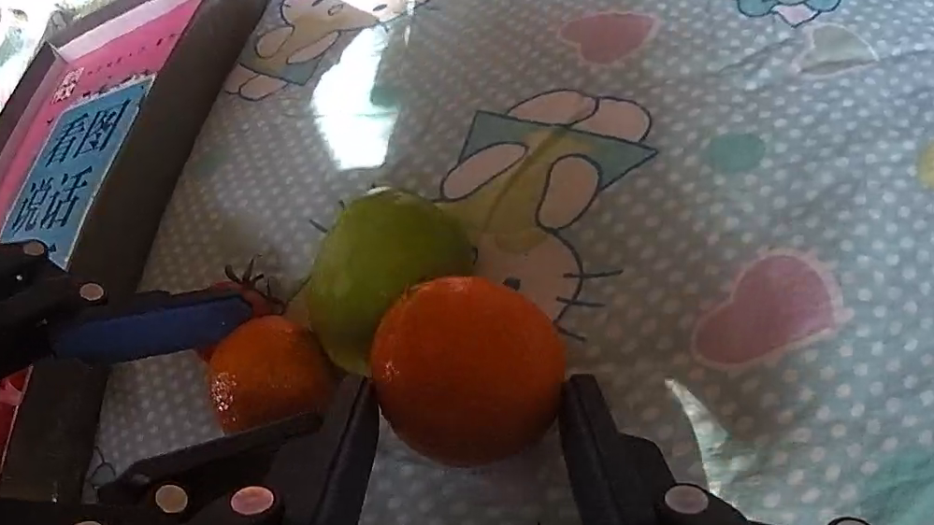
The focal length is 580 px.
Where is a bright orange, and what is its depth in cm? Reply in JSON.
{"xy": [469, 362], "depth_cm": 10.5}
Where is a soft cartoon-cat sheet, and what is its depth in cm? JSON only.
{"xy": [817, 92], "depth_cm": 15.0}
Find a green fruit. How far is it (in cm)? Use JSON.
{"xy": [392, 240], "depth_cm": 14.7}
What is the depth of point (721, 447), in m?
0.11
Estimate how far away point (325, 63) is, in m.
0.24
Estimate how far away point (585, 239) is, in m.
0.16
